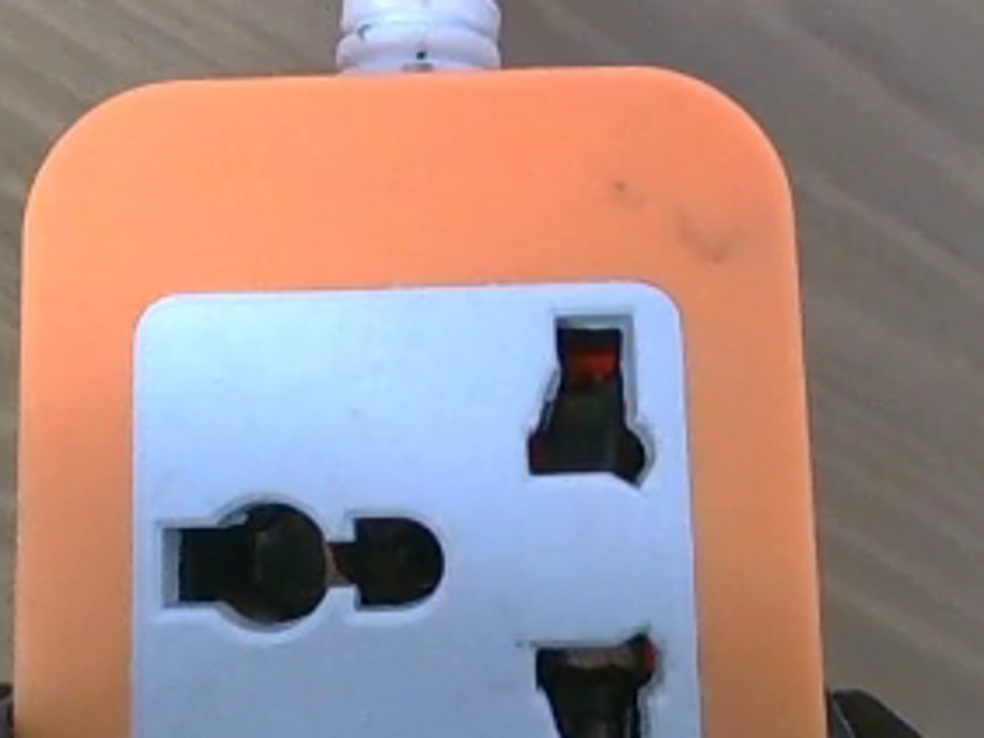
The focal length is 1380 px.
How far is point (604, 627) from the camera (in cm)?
8.0
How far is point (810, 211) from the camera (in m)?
0.14
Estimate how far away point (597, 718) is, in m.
0.08
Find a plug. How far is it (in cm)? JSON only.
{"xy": [425, 676], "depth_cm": 7.9}
